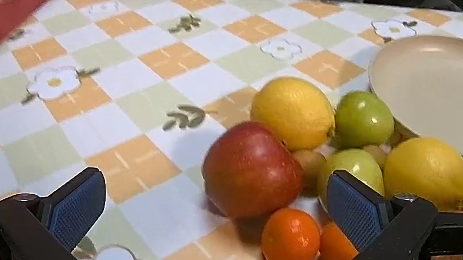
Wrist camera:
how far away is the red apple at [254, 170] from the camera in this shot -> From the viewpoint of this photo, the red apple at [254, 170] is 23.8 cm away.
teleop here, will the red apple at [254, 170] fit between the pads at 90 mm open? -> yes
